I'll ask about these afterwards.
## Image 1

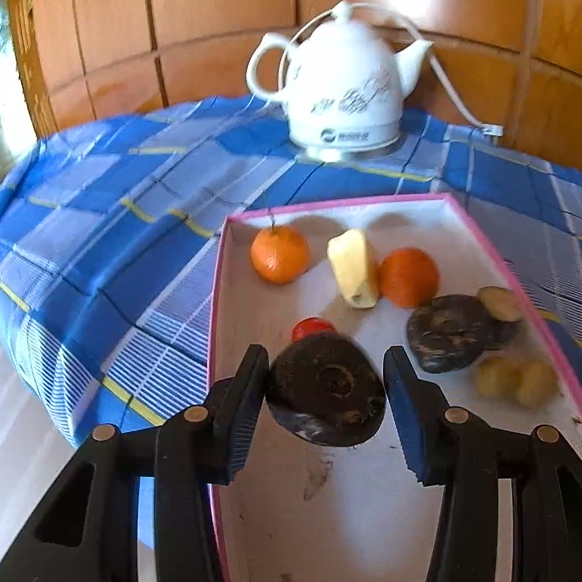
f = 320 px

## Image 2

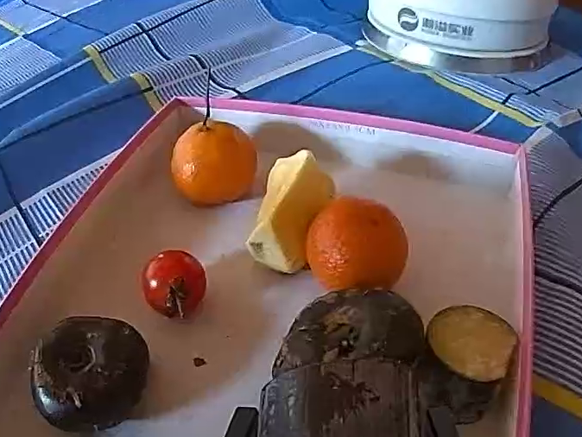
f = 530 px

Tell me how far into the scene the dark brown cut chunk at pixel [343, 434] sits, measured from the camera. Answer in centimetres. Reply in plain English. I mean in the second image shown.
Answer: Close to 9.5 cm.
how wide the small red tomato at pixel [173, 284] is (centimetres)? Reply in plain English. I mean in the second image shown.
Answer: Something like 2.6 cm.
